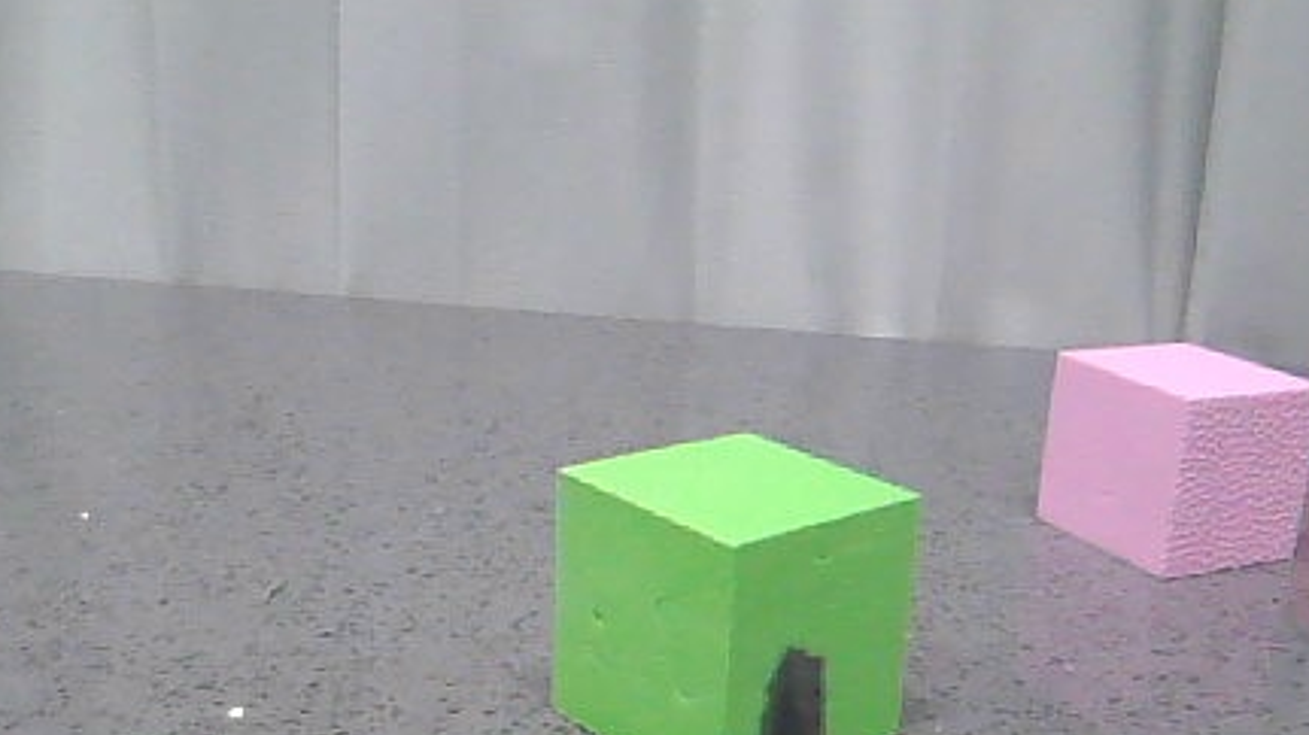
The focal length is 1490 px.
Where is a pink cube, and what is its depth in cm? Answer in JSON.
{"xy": [1176, 444], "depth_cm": 46.4}
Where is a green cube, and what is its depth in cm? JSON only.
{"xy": [724, 551], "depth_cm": 30.5}
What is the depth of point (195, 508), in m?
0.478
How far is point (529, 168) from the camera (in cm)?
77.3
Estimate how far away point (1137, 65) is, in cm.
75.1
